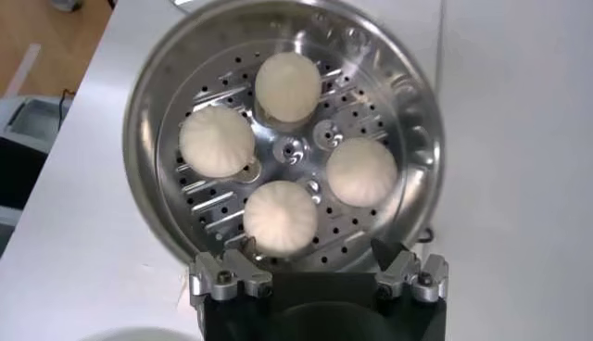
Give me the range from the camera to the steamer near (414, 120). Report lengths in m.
approximately 0.323m
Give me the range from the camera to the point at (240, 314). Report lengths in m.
approximately 0.138m
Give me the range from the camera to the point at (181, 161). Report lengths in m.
approximately 0.331m
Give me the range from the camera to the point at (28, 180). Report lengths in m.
approximately 0.815m
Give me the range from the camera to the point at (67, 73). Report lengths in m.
approximately 1.232m
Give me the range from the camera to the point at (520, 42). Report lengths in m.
approximately 0.610m
